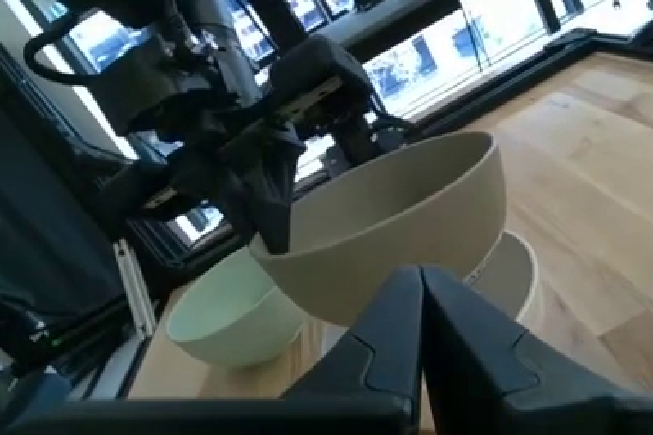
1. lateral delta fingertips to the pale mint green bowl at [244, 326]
Left: 12.7 cm
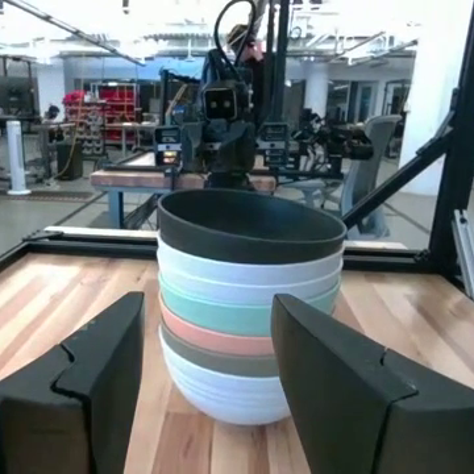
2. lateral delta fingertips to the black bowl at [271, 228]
Right: 7.7 cm
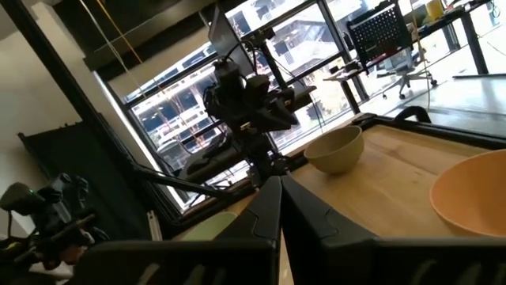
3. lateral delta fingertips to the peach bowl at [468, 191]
Right: 26.6 cm
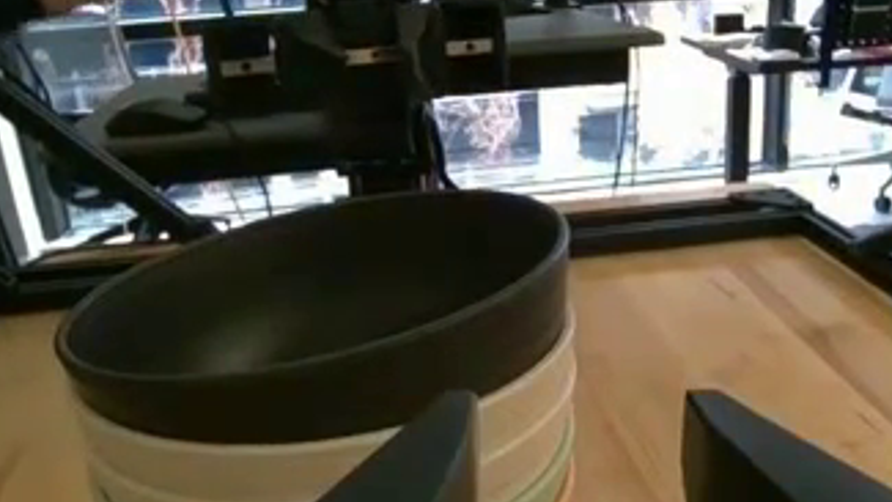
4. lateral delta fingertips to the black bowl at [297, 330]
Left: 8.8 cm
